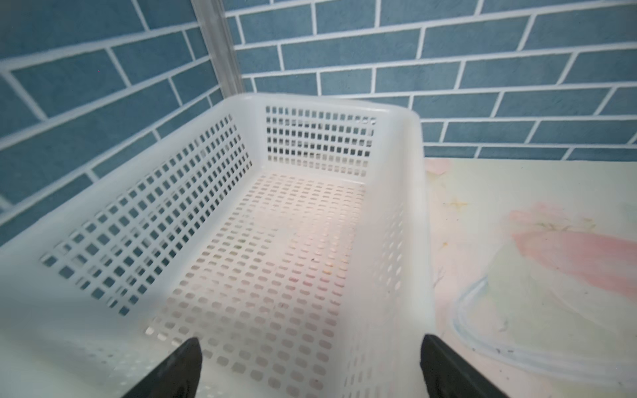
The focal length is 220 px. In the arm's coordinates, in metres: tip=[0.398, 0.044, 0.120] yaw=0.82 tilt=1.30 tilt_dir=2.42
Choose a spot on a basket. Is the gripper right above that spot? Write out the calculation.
Basket: at (417, 206)
Going straight down, the gripper lands: below the picture
Offset right in the picture ≈ 0.076 m
Offset up in the picture ≈ 0.082 m
Picture right, in the arm's axes = (cos(yaw), sin(yaw)) = (cos(0.82), sin(0.82)) = (0.682, 0.731)
Picture up, in the arm's axes = (-sin(yaw), cos(yaw)) = (-0.731, 0.682)
Move = offset right * picture right + offset up * picture up = 0.076 * (0.682, 0.731) + 0.082 * (-0.731, 0.682) = (-0.008, 0.111) m
Target = tip + move = (0.398, 0.044) + (-0.008, 0.111) = (0.390, 0.155) m
Distance to move = sqrt((-0.008)^2 + 0.111^2) = 0.111 m
Lined up (within 0.02 m)? 0.111 >= 0.02, so no
